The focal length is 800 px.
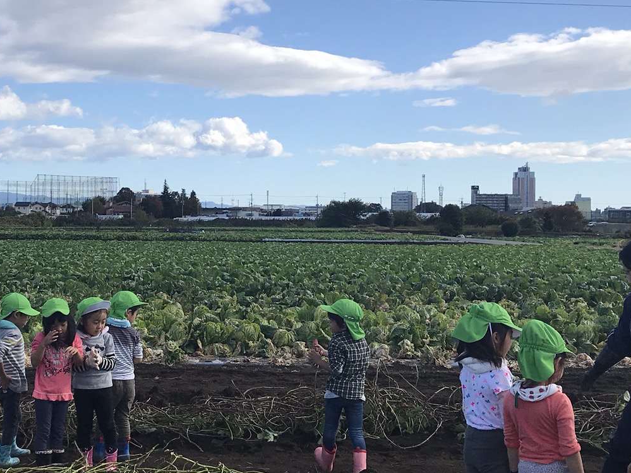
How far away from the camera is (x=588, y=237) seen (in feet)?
256

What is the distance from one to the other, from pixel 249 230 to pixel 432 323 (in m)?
62.1

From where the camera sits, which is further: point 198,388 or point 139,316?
point 139,316

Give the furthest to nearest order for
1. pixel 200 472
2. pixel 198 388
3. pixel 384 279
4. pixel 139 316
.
pixel 384 279 > pixel 139 316 > pixel 198 388 > pixel 200 472

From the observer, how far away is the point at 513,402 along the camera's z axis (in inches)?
176

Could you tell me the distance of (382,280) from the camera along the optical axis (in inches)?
895

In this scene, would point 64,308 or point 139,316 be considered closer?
point 64,308

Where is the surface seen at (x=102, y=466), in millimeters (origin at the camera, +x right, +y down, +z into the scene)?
(-1425, 1531, 5302)

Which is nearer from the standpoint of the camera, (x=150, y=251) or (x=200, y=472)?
(x=200, y=472)

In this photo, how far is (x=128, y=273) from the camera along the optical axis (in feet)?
75.9

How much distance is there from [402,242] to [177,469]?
51561 mm

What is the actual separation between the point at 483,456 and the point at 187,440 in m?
3.81

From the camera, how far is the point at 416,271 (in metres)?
25.9

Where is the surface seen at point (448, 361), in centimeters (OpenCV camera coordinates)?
(186, 178, 1171)

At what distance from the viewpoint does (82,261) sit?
27.9 m

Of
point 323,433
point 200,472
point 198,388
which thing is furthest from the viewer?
point 198,388

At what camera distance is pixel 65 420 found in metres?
6.68

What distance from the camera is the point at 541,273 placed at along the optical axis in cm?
2535

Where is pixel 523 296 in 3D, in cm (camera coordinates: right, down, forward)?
(509, 148, 2050)

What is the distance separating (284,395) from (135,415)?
161 centimetres

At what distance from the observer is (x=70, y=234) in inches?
2489

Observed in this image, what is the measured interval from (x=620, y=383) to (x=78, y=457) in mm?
6992

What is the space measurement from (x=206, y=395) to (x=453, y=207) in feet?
244
